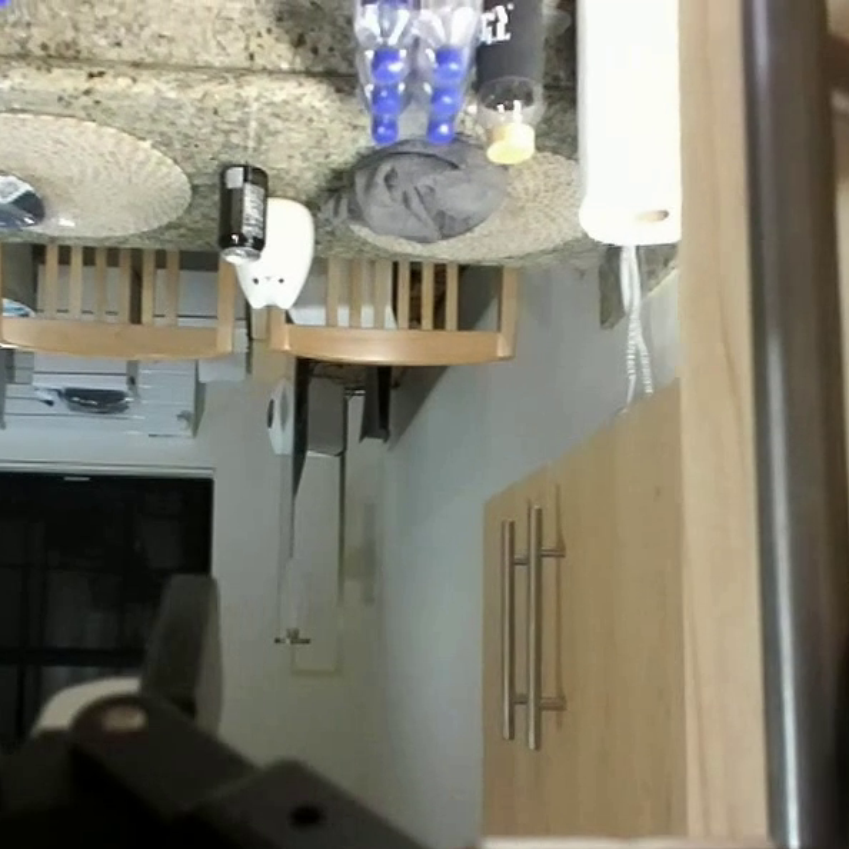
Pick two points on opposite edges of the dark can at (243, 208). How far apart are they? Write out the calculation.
Actual span ~ 12.9 cm
Endpoints: (241, 262), (245, 165)
Span in the image = sqrt((245 - 241)**2 + (262 - 165)**2) = 97 px
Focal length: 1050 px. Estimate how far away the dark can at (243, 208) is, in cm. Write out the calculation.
Depth = focal length * actual span / span in the image = 1050 * 12.9 / 97 = 139.6 cm
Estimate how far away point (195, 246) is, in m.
1.693
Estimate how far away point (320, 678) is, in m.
4.729
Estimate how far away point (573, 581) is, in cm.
85.9
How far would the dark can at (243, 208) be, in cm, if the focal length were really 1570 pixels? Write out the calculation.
Depth = focal length * actual span / span in the image = 1570 * 12.9 / 97 = 208.8 cm
